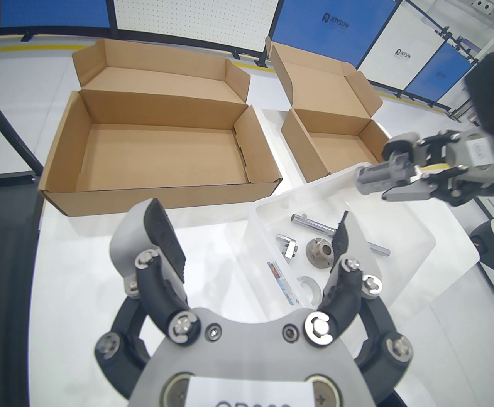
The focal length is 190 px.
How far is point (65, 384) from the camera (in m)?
0.17
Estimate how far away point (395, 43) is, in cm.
196.0
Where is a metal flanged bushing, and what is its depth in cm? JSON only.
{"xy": [319, 253], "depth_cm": 31.3}
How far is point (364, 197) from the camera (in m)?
0.39
